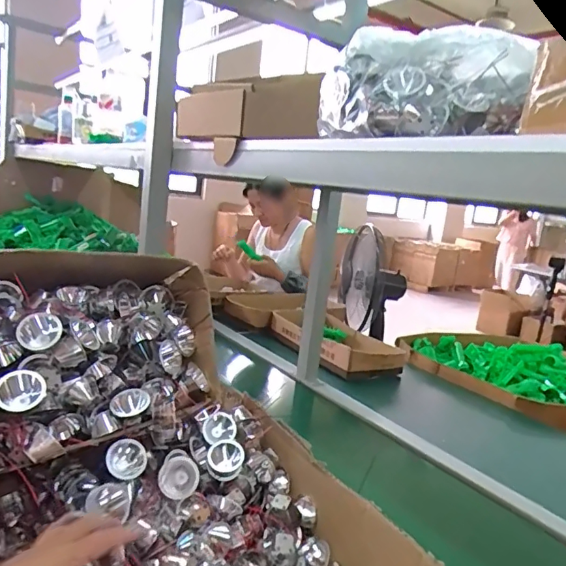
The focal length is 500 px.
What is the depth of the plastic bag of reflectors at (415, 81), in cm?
49.3
